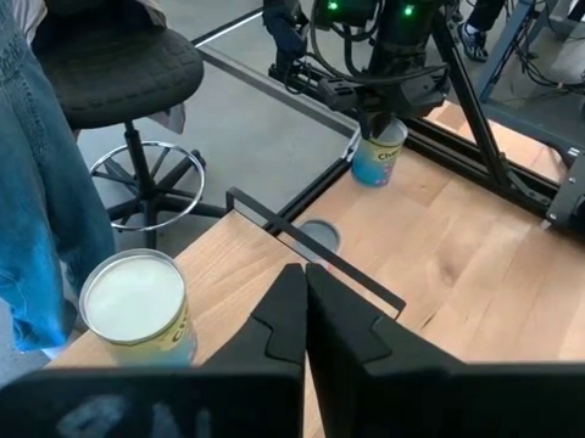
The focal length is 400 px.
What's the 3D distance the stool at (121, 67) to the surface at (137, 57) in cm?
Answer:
5.4
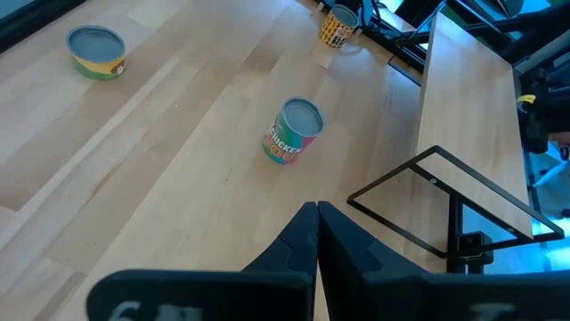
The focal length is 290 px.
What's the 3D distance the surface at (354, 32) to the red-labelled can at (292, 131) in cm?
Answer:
44.3
